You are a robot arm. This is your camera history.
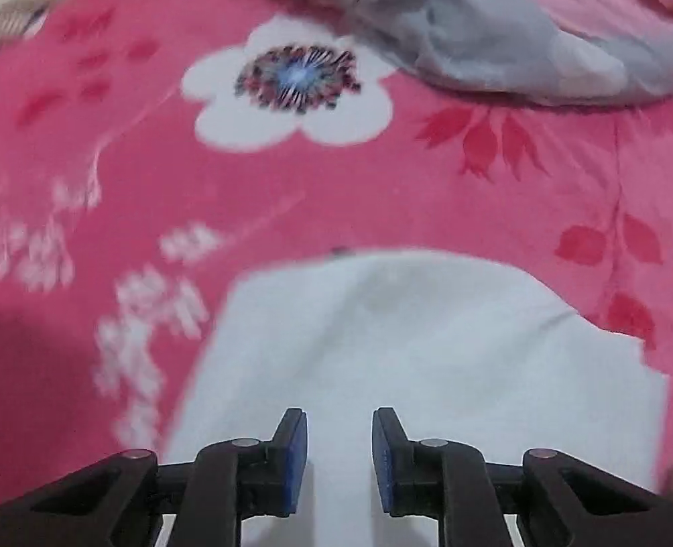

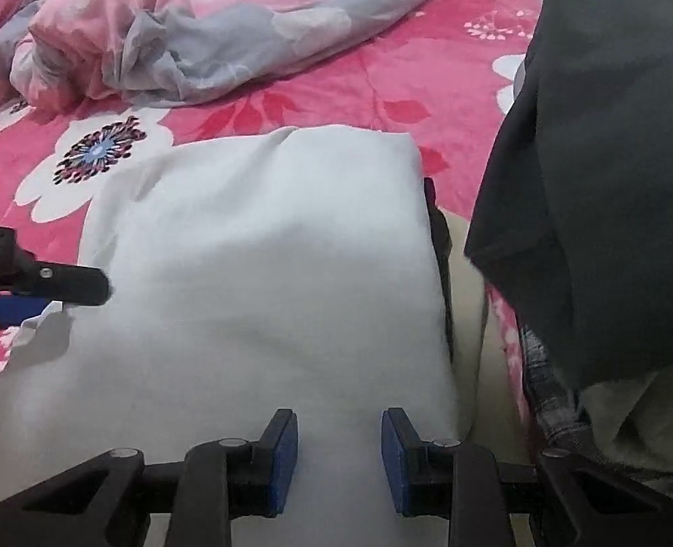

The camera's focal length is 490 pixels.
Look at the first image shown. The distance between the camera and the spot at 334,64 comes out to 20 inches.
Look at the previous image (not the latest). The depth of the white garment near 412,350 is 9 inches.
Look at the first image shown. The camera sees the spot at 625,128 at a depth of 18 inches.
